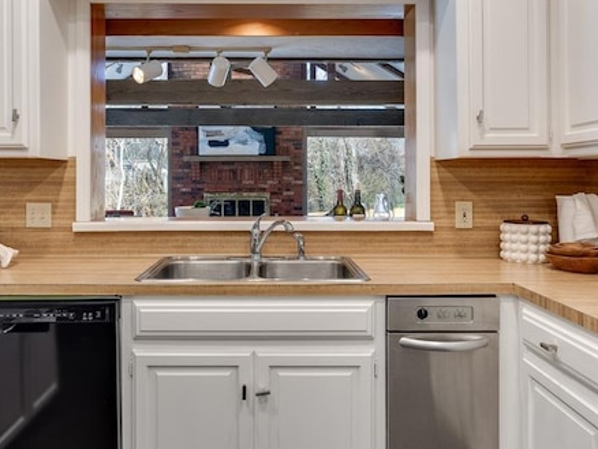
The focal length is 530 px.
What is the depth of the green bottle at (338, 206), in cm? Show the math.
Endpoints: (342, 189), (335, 218)
True size ≈ 21.8 cm
Size in pixels = √((342 - 335)² + (218 - 189)²) = 30 px
Distance = focal length × true size / size in pixels = 530 × 21.8 / 30 = 385.1 cm
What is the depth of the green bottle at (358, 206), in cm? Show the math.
Endpoints: (357, 189), (357, 219)
True size ≈ 20.7 cm
Size in pixels = 219 - 189 = 30 px
Distance = focal length × true size / size in pixels = 530 × 20.7 / 30 = 365.7 cm
